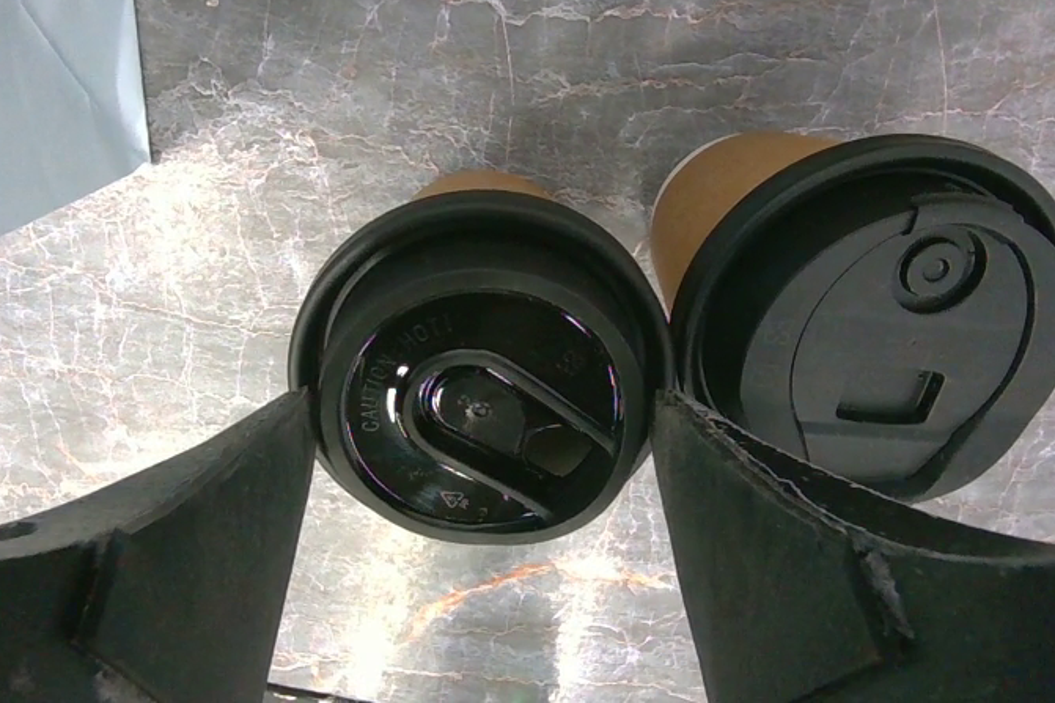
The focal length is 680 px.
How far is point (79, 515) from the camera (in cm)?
8.2
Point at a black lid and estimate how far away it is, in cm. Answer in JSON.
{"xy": [873, 309], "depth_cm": 13.9}
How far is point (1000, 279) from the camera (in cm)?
13.7
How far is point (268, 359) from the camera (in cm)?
25.7
